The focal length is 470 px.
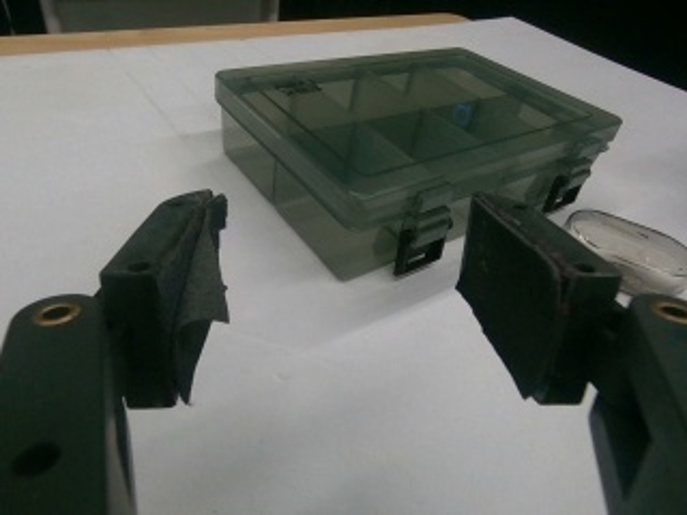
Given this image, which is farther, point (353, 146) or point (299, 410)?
point (353, 146)

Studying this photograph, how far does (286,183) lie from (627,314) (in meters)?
0.17

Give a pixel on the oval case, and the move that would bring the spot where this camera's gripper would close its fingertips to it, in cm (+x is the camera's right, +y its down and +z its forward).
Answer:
(636, 249), offset (14.8, 0.1, 13.3)

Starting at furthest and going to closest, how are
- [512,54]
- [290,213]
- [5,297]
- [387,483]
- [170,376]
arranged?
[512,54]
[290,213]
[5,297]
[387,483]
[170,376]

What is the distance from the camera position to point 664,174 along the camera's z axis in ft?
1.17

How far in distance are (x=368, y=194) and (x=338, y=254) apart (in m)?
0.04

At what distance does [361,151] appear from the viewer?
20.9 centimetres

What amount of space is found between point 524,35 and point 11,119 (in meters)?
0.59

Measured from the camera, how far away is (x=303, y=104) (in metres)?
0.24

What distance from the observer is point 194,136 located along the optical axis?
285 millimetres

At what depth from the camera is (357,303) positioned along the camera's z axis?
203mm

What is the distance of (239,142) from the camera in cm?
25.1

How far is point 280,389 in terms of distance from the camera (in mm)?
165

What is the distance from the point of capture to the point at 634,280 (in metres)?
0.23

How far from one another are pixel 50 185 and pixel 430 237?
0.19m

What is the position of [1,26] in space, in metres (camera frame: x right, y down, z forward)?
(-0.925, -0.623, 1.199)

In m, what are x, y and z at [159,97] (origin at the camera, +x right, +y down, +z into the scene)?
(-0.128, -0.111, 0.317)

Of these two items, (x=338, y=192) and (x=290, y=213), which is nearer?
(x=338, y=192)

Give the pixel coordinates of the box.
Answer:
(411,151)
